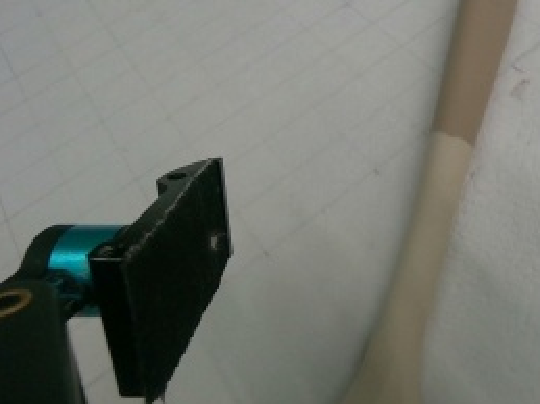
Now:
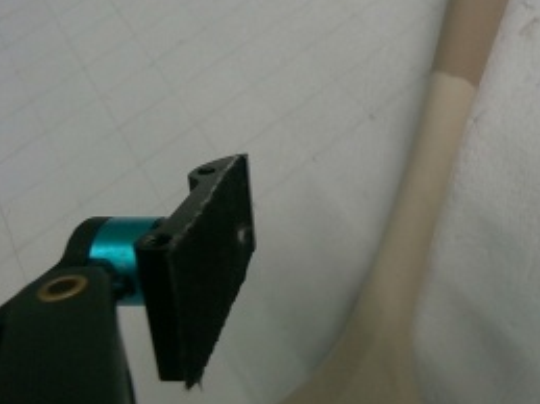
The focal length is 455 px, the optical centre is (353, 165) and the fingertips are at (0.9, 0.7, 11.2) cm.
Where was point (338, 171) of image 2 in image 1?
[347, 223]
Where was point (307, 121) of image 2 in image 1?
[316, 175]
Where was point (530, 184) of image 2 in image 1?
[524, 235]
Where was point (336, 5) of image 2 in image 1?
[341, 65]
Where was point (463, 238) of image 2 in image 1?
[464, 287]
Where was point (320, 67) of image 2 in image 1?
[327, 124]
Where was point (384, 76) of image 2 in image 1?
[388, 132]
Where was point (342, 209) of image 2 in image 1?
[352, 258]
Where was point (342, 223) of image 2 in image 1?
[352, 272]
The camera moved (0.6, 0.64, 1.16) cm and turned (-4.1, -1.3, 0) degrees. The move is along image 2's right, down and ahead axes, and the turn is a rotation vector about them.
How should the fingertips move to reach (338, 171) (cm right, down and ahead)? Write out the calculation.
In image 1: (347, 223)
Lens distortion: small
Corrected for the turn = (347, 223) rotated by (4.1, 1.3, 0) degrees = (357, 190)
Disparity in x = 357 − 338 = 19 px
Pixels from centre = 357 − 353 = 4 px
Depth = (focal length × move right − pixels from centre × move ahead) ÷ disparity = (455 × 0.6 − 4 × 1.16) ÷ 19 = (273 − 4.64) ÷ 19 = 268.36 ÷ 19 = 14.1 cm
Right of the camera = (x − centre x) × depth ÷ focal length = (338 − 353) × 14.1 ÷ 455 = -0.5 cm
Down from the camera = (y − centre y) × depth ÷ focal length = (171 − 165) × 14.1 ÷ 455 = 0.2 cm
Offset = (right, down, depth) − fingertips = (-0.5, 0.2, 14.1) − (0.9, 0.7, 11.2) = (-1.4, -0.5, 2.9) cm
If I closed now, would that point be between the fingertips? no
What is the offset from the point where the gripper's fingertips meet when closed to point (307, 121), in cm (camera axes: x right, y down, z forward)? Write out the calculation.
In image 1: (316, 175)
Lens distortion: small
Corrected for the turn = (316, 175) rotated by (4.1, 1.3, 0) degrees = (326, 142)
Disparity in y = 142 − 121 = 21 px
Pixels from centre = 142 − 165 = -23 px
Depth = (focal length × move down − pixels from centre × move ahead) ÷ disparity = (455 × 0.64 − (-23) × 1.16) ÷ 21 = (291.2 − (-26.68)) ÷ 21 = 317.88 ÷ 21 = 15.1 cm
Right of the camera = (x − centre x) × depth ÷ focal length = (307 − 353) × 15.1 ÷ 455 = -1.5 cm
Down from the camera = (y − centre y) × depth ÷ focal length = (121 − 165) × 15.1 ÷ 455 = -1.5 cm
Offset = (right, down, depth) − fingertips = (-1.5, -1.5, 15.1) − (0.9, 0.7, 11.2) = (-2.4, -2.2, 3.9) cm
If I closed now, would that point be between the fingertips? no
